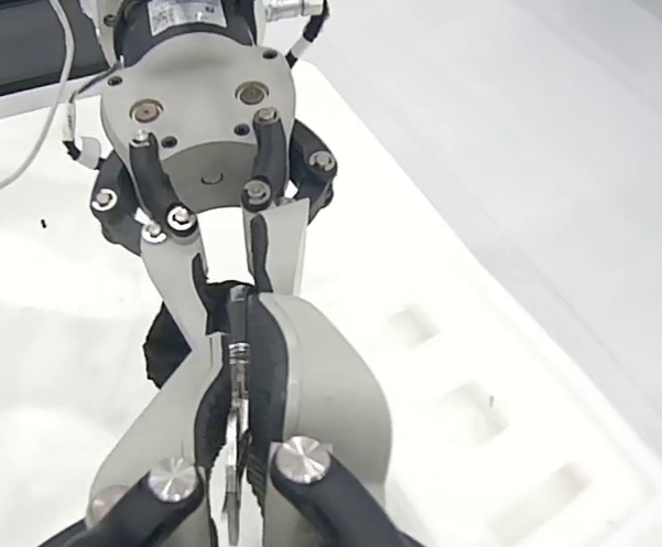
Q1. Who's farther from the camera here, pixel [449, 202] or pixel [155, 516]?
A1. Pixel [449, 202].

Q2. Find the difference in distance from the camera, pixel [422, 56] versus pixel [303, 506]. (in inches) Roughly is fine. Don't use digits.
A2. Seventy-five inches.

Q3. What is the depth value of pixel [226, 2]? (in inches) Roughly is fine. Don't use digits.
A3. Nine inches.

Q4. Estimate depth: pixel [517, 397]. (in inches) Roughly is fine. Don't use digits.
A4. Eighteen inches.

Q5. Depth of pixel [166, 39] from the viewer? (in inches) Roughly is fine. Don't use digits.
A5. Eight inches.

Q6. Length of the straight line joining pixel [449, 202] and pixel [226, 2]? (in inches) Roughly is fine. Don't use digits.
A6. Fifty-four inches.

